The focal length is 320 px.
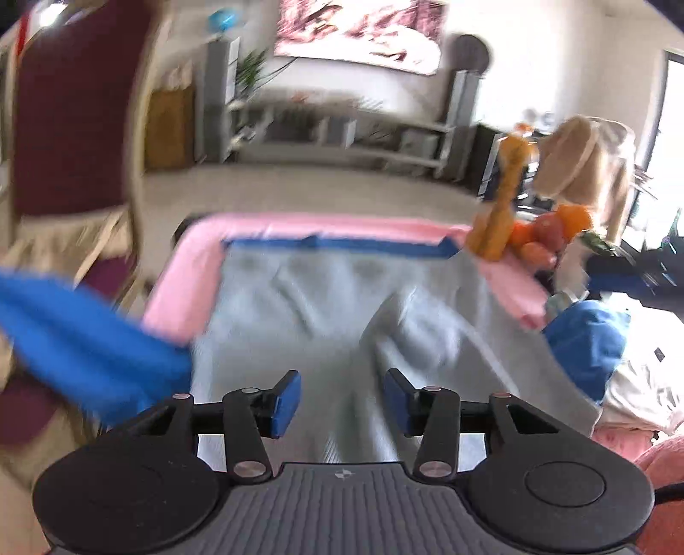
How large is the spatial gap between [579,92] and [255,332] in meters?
3.546

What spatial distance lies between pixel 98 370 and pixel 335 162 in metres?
2.338

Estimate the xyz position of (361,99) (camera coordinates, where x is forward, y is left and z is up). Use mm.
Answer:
(2021, -117, 1499)

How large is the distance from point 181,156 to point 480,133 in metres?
2.207

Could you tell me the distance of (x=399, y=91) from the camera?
201.9cm

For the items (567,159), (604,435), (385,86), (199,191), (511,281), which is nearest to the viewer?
(604,435)

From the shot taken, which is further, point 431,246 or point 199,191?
point 199,191

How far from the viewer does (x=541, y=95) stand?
200.6 cm

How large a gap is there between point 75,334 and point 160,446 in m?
0.257

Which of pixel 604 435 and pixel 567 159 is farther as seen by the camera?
pixel 567 159

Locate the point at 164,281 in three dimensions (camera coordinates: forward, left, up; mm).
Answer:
(420, 269, 31)

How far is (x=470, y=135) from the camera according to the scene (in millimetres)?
2116

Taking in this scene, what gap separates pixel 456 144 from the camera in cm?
216.5

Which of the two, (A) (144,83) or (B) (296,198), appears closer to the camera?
(A) (144,83)

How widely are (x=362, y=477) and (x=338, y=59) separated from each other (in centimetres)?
247.9

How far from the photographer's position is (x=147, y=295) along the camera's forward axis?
41.2 cm

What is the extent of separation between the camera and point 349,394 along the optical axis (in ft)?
1.040

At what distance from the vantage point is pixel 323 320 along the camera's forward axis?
0.398m

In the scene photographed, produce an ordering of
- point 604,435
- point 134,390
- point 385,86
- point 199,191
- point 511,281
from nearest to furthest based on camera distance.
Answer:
point 134,390 < point 604,435 < point 511,281 < point 199,191 < point 385,86

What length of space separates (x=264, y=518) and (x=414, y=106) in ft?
8.662

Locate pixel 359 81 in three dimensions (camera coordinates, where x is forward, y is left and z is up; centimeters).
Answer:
(194.5, -10.4, 162.4)

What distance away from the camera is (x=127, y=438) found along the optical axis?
62 mm

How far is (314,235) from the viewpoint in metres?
0.557
